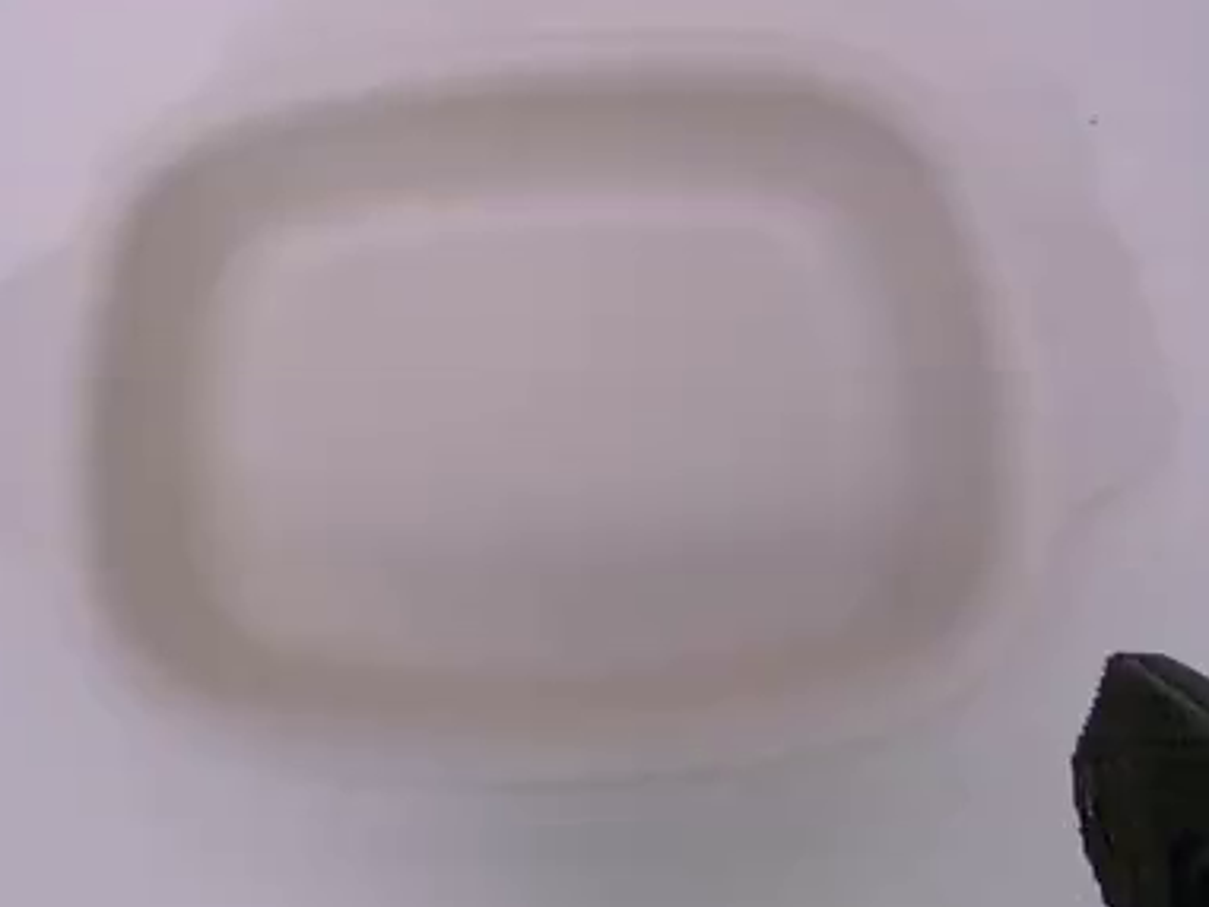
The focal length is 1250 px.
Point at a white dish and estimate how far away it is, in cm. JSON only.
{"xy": [566, 420], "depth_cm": 27.7}
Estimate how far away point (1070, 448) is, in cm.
26.6
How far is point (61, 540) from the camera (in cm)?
24.0
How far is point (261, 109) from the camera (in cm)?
27.0
